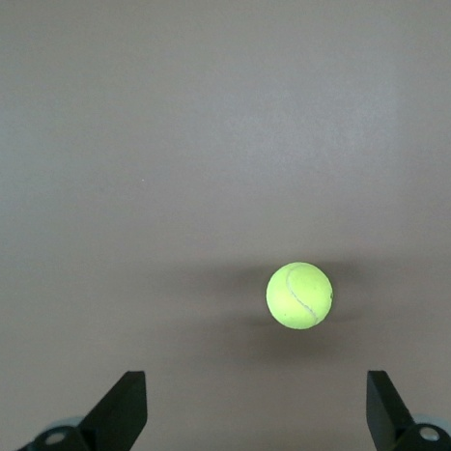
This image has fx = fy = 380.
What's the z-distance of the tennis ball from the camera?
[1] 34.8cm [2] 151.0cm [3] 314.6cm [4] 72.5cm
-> 1
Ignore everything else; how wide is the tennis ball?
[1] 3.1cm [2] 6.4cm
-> 2
